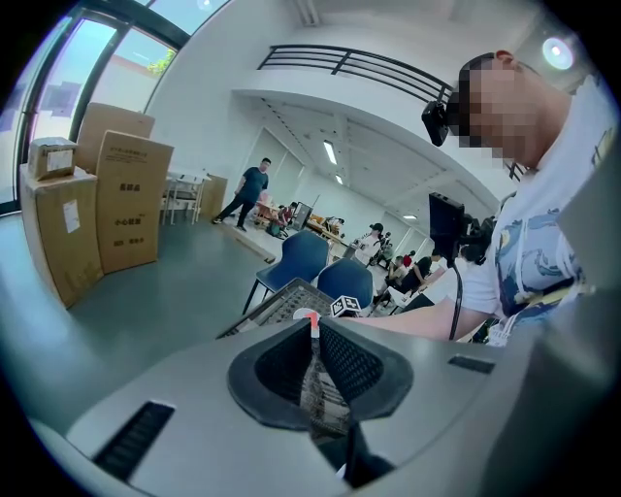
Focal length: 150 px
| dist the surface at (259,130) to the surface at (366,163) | 2.70 m |
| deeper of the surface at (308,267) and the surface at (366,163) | the surface at (366,163) |
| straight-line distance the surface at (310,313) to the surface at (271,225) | 3.74 m |
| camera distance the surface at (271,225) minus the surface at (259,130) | 1.24 m |
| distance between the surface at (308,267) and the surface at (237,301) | 0.78 m |
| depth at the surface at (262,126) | 2.79 m |
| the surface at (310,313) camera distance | 0.60 m |
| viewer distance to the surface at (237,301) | 1.29 m |
